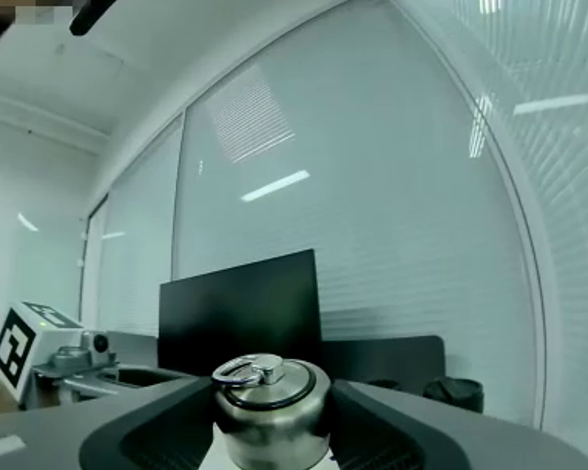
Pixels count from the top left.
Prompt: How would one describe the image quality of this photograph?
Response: The image is somewhat soft, with noticeable wide-angle distortion and a cool greenish tint.

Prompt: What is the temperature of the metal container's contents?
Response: The temperature of the contents cannot be determined from the photograph.

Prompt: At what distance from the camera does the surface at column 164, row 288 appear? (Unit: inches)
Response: about 29.1 inches

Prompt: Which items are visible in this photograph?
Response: The photograph shows a metal container with a ring on its lid, a black screen-like panel, glass partitions, dark gripper fingers and a white object bearing black square markers.

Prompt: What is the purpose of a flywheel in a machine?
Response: A flywheel stores rotational energy and helps to keep the machine's speed steady.

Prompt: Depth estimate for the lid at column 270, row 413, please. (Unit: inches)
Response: about 3.1 inches

